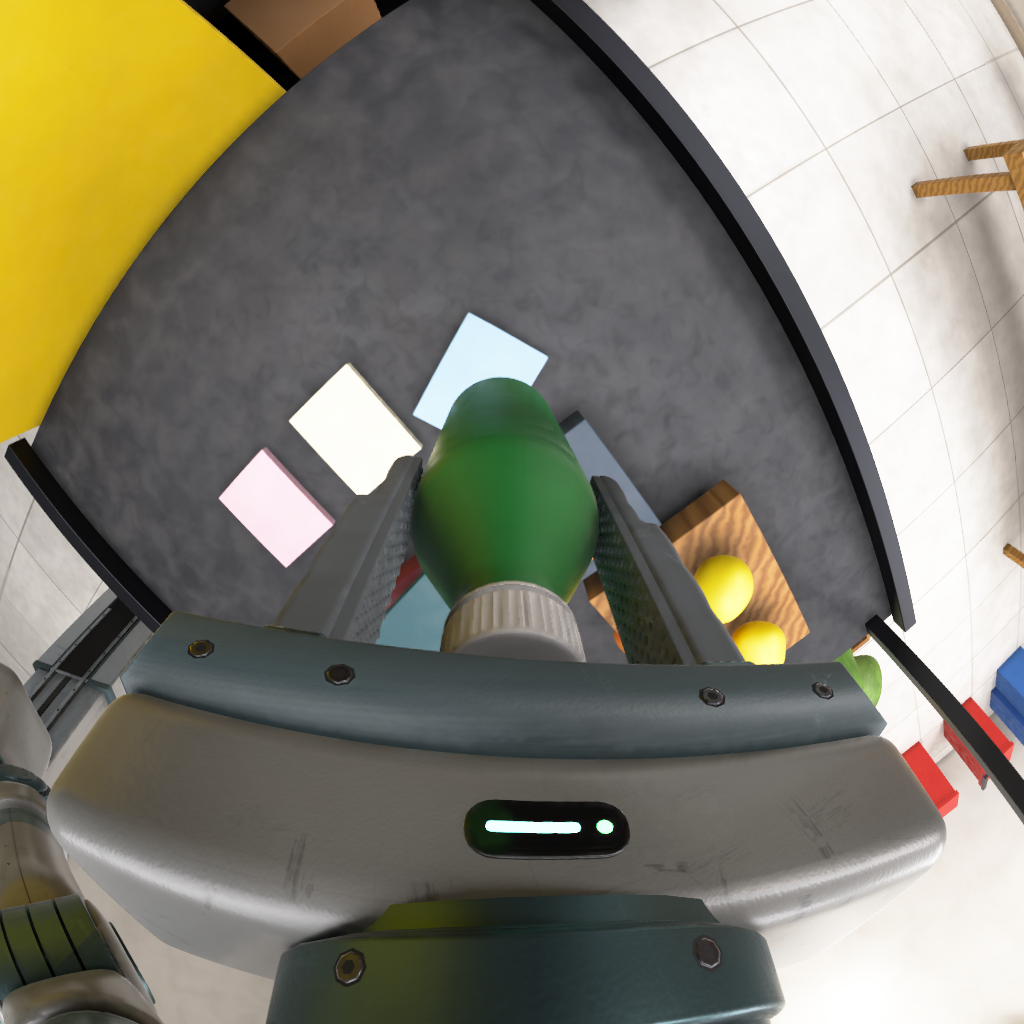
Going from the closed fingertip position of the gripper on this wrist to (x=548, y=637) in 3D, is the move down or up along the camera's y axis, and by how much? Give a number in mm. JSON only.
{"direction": "down", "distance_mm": 34}

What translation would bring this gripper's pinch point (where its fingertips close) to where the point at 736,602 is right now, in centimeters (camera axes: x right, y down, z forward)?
(24.4, 10.5, 28.9)

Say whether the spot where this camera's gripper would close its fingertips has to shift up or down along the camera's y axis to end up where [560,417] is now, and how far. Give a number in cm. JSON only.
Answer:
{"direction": "up", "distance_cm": 10.0}

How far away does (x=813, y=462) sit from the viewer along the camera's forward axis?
60.1 centimetres

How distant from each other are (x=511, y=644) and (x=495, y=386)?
0.197 meters

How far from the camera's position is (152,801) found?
41mm

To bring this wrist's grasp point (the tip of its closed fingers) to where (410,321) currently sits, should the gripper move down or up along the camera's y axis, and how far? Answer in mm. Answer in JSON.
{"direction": "up", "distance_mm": 201}

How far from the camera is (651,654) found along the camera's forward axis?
11.7cm

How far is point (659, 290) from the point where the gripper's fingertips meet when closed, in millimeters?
423

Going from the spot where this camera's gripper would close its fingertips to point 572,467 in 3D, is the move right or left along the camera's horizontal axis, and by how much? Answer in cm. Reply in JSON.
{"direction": "right", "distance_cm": 2.4}

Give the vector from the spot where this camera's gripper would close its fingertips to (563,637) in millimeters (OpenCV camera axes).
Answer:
(14, 34, -106)

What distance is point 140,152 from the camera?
0.996ft

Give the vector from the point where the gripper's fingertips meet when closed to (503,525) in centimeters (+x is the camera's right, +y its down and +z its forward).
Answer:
(0.1, 1.2, -6.8)

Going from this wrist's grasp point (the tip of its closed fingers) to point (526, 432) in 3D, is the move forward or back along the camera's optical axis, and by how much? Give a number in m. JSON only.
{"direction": "back", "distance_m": 0.030}

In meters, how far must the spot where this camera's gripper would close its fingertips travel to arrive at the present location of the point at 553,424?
0.041

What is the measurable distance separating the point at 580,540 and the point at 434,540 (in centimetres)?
4.5

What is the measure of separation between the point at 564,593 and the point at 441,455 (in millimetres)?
69

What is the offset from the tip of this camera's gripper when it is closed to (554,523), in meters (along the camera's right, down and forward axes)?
(0.015, 0.011, -0.062)

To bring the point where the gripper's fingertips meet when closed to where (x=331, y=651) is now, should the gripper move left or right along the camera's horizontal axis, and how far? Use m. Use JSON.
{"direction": "left", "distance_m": 0.025}

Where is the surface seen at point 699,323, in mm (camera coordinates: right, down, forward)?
(217, -218, 527)
